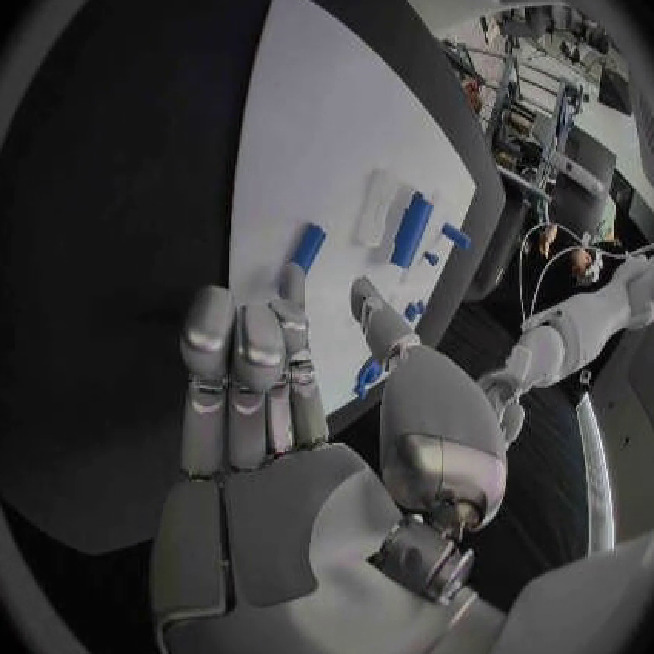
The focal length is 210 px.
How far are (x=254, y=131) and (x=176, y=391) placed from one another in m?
0.169

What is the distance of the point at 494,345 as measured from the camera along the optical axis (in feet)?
5.736

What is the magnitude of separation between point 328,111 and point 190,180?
0.089m

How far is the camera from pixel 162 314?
0.367ft

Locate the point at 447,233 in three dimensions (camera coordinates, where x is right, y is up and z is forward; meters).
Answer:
(0.172, 0.108, 0.256)

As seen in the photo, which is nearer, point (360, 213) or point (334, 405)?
point (360, 213)

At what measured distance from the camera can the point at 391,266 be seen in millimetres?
236

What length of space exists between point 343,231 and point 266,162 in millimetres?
82

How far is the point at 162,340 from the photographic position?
12.0cm

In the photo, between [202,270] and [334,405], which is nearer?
[202,270]

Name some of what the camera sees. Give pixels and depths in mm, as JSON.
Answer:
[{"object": "peg", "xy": [308, 243], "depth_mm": 138}]

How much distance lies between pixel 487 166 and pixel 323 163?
14.31 inches

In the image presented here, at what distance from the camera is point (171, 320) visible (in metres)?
0.118

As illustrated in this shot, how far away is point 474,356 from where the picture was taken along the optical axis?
1.592 m

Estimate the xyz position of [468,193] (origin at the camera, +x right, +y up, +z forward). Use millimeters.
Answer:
(235, 179, 269)

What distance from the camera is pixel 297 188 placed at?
0.404 feet

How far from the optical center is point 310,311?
0.193 metres

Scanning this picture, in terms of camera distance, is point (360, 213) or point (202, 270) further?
point (360, 213)
